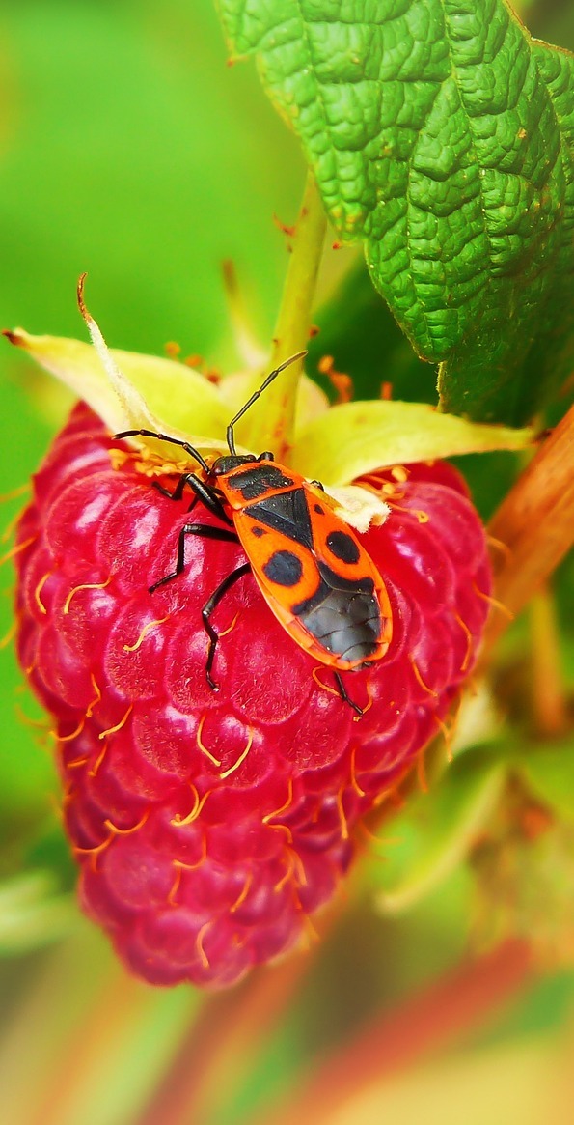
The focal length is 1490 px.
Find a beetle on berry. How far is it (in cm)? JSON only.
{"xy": [287, 554], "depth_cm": 5.5}
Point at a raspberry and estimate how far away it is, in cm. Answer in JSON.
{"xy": [246, 750], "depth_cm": 5.5}
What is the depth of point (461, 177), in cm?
5.4
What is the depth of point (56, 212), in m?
0.077
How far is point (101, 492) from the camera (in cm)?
5.7
